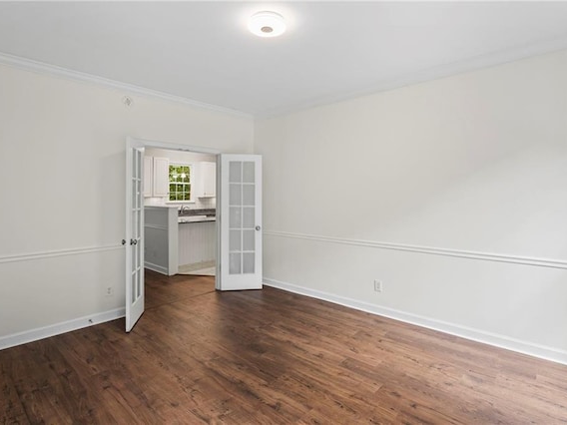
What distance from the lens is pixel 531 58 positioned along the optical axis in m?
2.83

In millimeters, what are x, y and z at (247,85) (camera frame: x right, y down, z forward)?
(-421, -1465, 3704)

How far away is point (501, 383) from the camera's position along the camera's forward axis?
245 centimetres

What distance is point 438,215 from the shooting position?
3355mm

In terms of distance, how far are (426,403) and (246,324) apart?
187 cm

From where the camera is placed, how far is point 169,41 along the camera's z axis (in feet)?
8.62

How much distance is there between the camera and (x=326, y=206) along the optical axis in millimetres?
4276

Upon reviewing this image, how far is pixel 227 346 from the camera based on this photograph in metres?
2.96

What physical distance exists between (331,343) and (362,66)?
2.69 metres

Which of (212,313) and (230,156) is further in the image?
(230,156)

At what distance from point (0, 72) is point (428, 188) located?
421cm

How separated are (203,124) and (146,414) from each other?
139 inches

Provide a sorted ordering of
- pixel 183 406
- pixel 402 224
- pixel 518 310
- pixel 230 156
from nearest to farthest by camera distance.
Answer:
1. pixel 183 406
2. pixel 518 310
3. pixel 402 224
4. pixel 230 156

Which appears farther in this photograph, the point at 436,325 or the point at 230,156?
the point at 230,156

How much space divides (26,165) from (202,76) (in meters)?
1.90

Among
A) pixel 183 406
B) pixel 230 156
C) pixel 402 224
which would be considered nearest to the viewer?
pixel 183 406

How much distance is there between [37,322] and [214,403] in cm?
213

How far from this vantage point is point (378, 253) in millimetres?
3803

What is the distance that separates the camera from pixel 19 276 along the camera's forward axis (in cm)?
296

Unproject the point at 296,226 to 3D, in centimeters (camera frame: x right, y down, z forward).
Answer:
(19, 21, 464)

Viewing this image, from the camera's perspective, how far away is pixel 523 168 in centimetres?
288

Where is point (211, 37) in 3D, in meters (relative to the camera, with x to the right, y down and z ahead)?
(-0.58, -1.41, 2.58)

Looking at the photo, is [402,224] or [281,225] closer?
[402,224]
